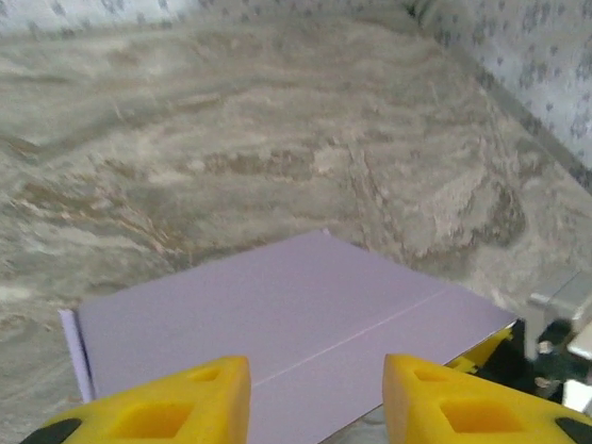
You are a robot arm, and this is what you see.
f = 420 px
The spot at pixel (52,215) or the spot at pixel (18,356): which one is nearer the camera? I'd say the spot at pixel (18,356).
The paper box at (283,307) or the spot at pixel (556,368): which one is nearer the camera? I'd say the spot at pixel (556,368).
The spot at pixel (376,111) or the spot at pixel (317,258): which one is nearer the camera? I'd say the spot at pixel (317,258).
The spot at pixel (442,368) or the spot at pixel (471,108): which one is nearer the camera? I'd say the spot at pixel (442,368).
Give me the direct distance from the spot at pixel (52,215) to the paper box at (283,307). Around 8.6 inches.
